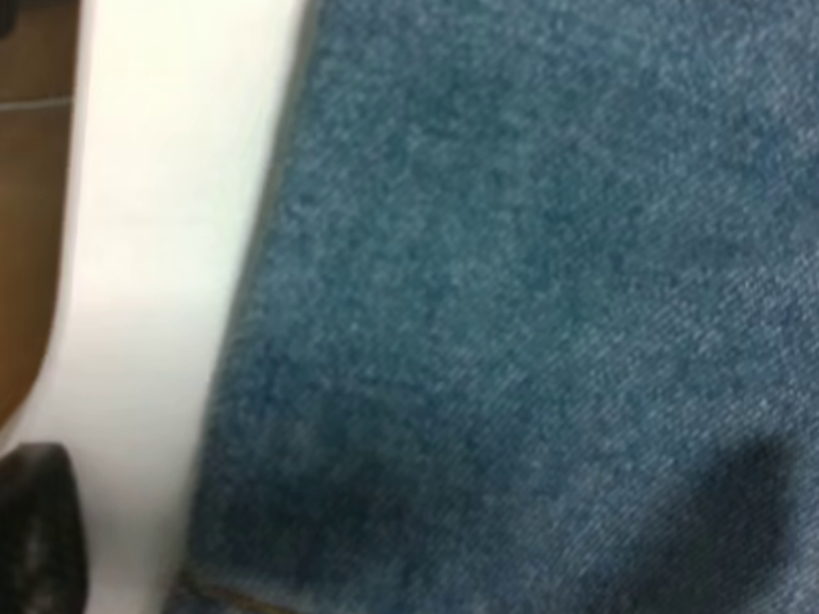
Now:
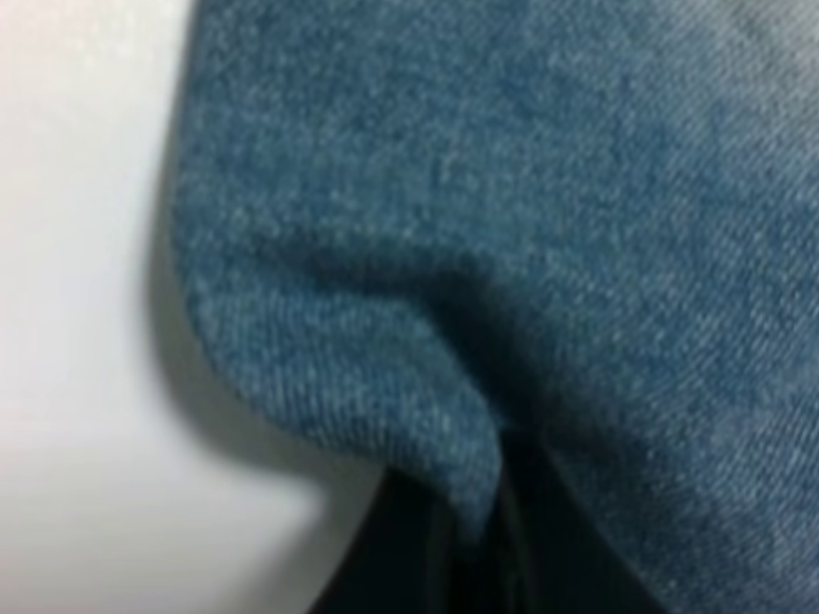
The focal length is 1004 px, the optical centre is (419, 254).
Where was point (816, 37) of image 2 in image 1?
out of view
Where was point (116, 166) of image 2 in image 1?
out of view
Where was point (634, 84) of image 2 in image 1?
out of view
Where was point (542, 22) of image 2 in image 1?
out of view
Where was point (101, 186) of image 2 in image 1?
out of view
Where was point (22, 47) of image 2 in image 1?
out of view
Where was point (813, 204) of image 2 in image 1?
out of view
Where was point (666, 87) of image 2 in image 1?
out of view
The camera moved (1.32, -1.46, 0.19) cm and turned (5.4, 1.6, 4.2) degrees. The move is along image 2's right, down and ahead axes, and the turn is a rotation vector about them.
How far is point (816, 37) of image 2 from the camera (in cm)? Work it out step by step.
Same point in image 1: out of view, so can't triangulate
Depth by eye ≈ 11.8 cm
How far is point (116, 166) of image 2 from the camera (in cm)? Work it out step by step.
Same point in image 1: out of view, so can't triangulate
Depth by eye ≈ 10.6 cm
